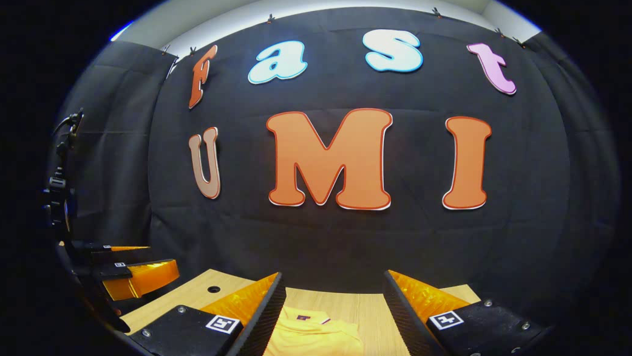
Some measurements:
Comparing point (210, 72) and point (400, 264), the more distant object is point (210, 72).
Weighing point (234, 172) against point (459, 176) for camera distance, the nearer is point (459, 176).
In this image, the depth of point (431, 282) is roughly 19.7 in.
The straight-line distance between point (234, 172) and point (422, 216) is 23.4 in.
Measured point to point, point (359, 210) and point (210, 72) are 32.3 in apart.
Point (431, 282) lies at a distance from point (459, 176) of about 16.8 in.
